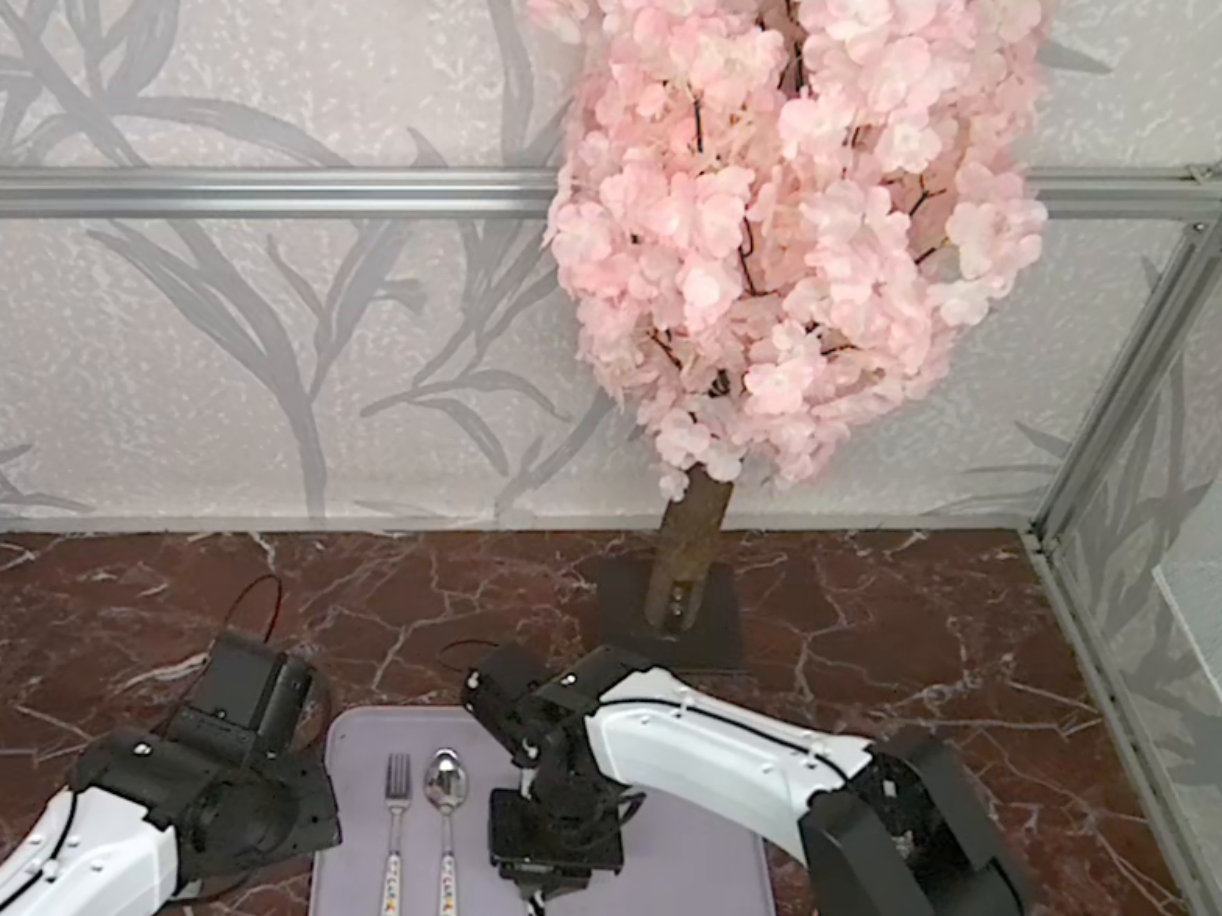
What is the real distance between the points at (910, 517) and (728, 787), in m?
0.77
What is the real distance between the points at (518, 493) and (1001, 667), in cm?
51.4
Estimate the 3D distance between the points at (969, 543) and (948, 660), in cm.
17.2
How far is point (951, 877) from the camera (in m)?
0.59
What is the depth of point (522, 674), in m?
0.82
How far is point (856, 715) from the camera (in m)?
1.08
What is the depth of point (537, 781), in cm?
83.1
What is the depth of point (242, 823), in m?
0.63
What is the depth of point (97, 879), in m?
0.53
